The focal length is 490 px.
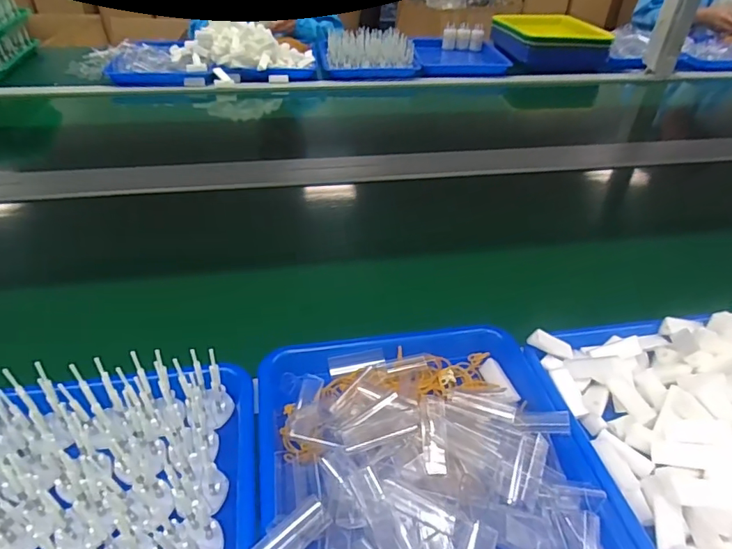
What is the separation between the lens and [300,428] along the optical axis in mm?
404

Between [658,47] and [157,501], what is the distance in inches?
63.69

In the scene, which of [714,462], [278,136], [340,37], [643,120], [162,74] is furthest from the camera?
[278,136]

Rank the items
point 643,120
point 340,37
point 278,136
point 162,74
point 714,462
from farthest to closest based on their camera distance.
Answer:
point 278,136, point 643,120, point 340,37, point 162,74, point 714,462

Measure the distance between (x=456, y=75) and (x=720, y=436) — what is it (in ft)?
3.99

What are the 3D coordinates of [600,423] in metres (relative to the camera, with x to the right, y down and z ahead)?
(0.202, 0.129, 0.424)

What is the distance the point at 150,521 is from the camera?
1.130 feet

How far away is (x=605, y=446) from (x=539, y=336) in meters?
0.11

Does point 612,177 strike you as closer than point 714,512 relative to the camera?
No

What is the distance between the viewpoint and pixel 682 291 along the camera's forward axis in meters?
1.06

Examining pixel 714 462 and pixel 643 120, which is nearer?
pixel 714 462

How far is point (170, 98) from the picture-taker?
124.4 cm

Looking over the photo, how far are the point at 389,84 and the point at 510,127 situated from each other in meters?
0.53

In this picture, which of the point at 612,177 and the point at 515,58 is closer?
the point at 515,58

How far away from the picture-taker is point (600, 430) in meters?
0.42

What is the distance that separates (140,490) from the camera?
362mm

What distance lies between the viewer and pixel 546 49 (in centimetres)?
137.0

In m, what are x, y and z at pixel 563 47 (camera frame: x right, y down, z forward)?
(0.548, -0.631, 1.365)

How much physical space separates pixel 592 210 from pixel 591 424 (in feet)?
4.42

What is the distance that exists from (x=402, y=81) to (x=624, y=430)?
108.8 cm

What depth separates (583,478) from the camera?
0.37m

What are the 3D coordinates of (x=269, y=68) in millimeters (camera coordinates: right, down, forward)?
(-235, -502, 1196)

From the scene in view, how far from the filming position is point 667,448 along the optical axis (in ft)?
1.30
